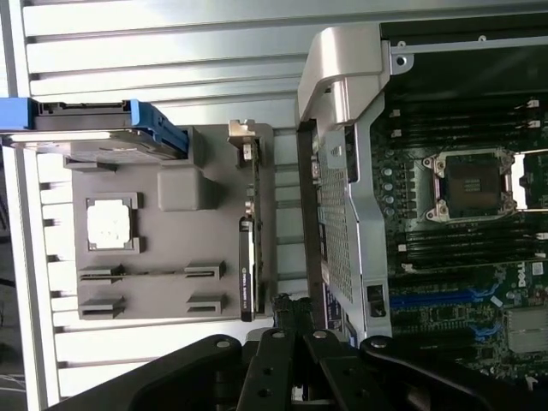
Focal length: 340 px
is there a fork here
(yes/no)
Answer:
No.
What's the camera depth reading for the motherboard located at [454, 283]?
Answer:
In camera coordinates, the motherboard located at [454, 283] has a depth of 0.355 m.
